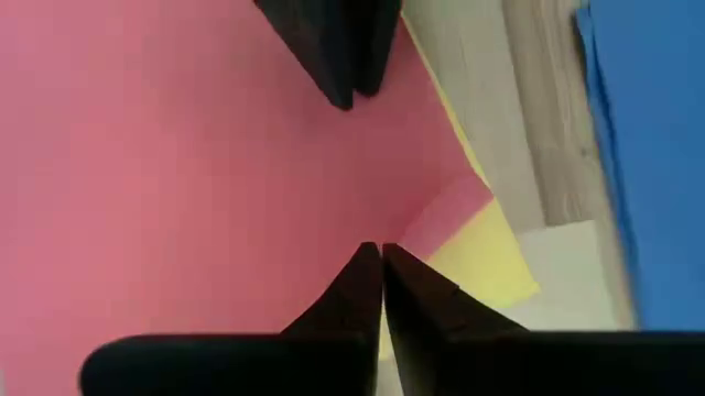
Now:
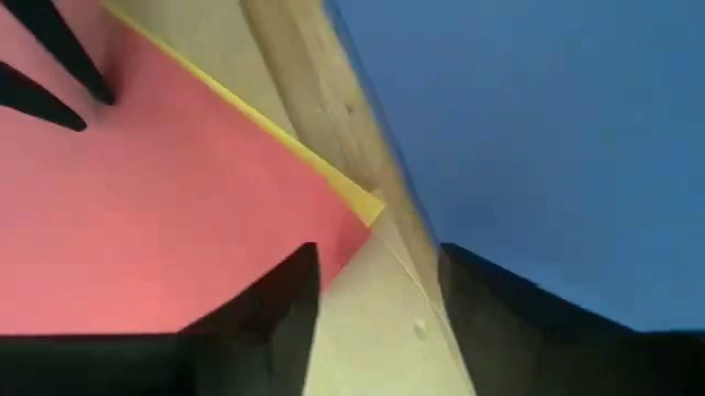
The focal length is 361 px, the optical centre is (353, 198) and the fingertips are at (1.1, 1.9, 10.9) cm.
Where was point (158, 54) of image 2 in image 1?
[420, 65]
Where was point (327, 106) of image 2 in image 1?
[565, 145]
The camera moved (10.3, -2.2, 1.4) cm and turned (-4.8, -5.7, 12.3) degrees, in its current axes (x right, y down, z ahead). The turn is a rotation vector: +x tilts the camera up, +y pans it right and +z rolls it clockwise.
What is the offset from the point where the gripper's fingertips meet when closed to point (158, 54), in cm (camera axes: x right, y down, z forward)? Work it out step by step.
Same point in image 1: (420, 65)
Lens distortion: small
Corrected for the turn = (420, 65) rotated by (4.8, 5.7, -12.3) degrees = (426, 10)
Disparity in x = 426 - 158 = 268 px
Pixels from centre = 426 - 353 = 73 px
Depth = (focal length × move right - pixels from centre × move ahead) / disparity = (361 × 10.3 - 73 × 1.4) / 268 = (3718.3 - 102.2) / 268 = 3616.1 / 268 = 13.5 cm
Right of the camera ≈ -7.4 cm
Down from the camera ≈ -5.5 cm
From the fingertips = (right, down, depth) - fingertips = (-7.4, -5.5, 13.5) - (1.1, 1.9, 10.9) = (-8.5, -7.4, 2.6) cm
Between the fingers? no
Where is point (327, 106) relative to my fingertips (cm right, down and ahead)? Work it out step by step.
Same point in image 1: (565, 145)
Lens distortion: small
Corrected for the turn = (565, 145) rotated by (4.8, 5.7, -12.3) degrees = (600, 57)
Disparity in x = 600 - 327 = 273 px
Pixels from centre = 600 - 353 = 247 px
Depth = (focal length × move right - pixels from centre × move ahead) / disparity = (361 × 10.3 - 247 × 1.4) / 273 = (3718.3 - 345.8) / 273 = 3372.5 / 273 = 12.4 cm
Right of the camera = (x - centre x) × depth / focal length = (327 - 353) × 12.4 / 361 = -0.9 cm
Down from the camera = (y - centre y) × depth / focal length = (106 - 198) × 12.4 / 361 = -3.2 cm
From the fingertips = (right, down, depth) - fingertips = (-0.9, -3.2, 12.4) - (1.1, 1.9, 10.9) = (-2.0, -5.1, 1.5) cm
Between the fingers? no
